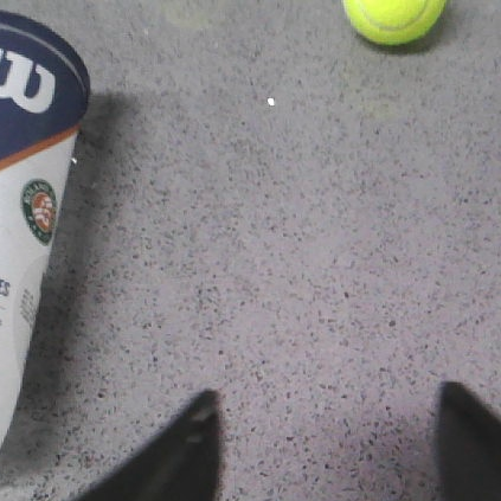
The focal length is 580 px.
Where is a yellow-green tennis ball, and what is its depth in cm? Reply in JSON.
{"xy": [387, 23], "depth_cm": 35.3}
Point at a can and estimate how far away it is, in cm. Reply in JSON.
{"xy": [19, 79], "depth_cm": 27.4}
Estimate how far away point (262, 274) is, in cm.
29.7
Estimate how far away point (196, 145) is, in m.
0.342
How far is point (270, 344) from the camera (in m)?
0.277
